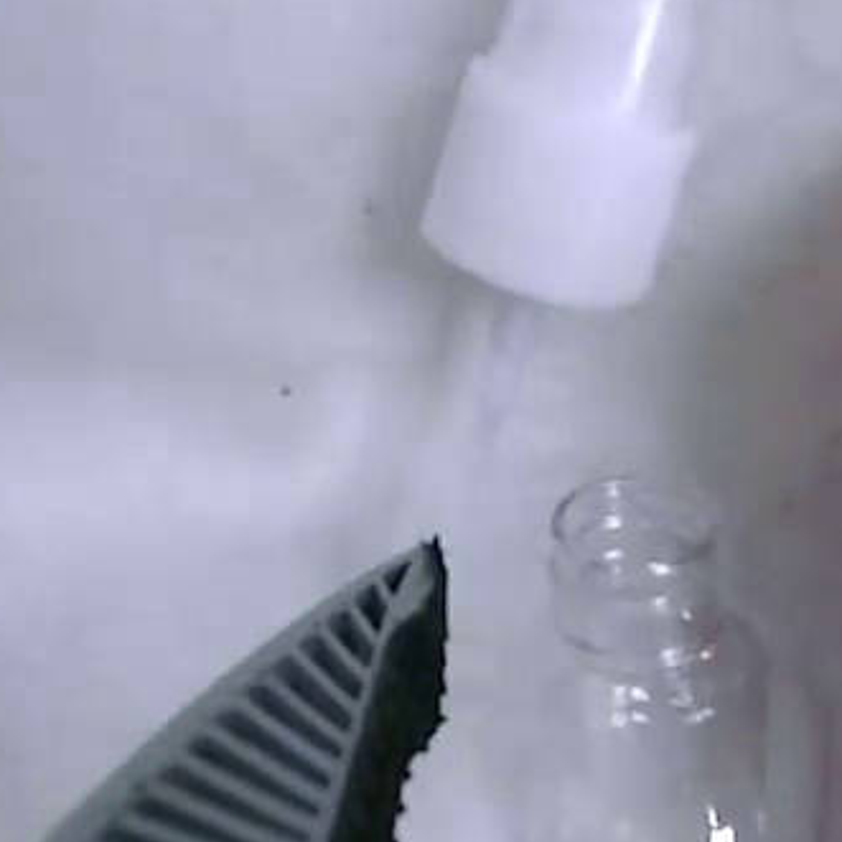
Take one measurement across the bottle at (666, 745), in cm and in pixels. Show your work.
Physical span ≈ 2.9 cm
Opposite edges: (563, 745), (764, 745)
Span in the image = 764 - 563 = 201 px
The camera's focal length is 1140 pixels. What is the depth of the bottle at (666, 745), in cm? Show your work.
Distance from the camera = focal length * physical span / span in the image = 1140 * 2.9 / 201 = 16.4 cm
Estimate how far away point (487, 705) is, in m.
0.161
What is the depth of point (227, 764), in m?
0.095
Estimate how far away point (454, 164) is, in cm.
10.4
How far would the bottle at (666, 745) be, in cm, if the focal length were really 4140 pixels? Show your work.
Distance from the camera = focal length * physical span / span in the image = 4140 * 2.9 / 201 = 59.7 cm
